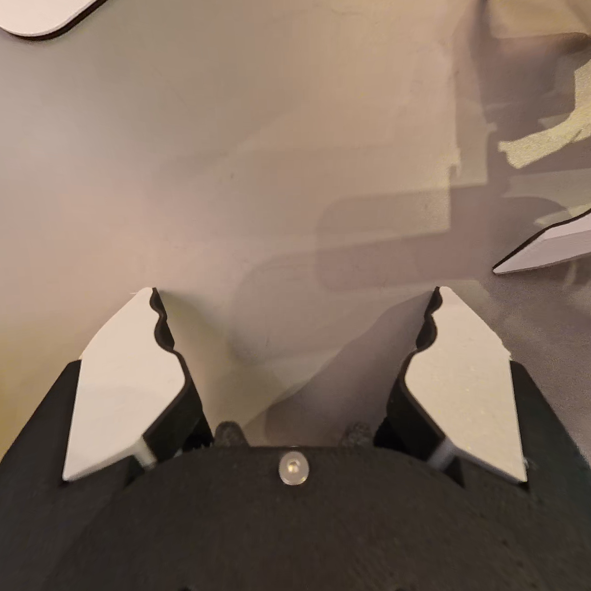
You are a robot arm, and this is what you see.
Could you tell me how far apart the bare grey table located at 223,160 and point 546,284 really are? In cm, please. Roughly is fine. approx. 19 centimetres
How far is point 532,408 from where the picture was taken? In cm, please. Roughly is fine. approx. 6 centimetres
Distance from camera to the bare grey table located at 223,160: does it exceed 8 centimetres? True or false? true
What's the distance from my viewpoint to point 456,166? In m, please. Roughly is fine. approx. 0.14 metres
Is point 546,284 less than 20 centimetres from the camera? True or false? true
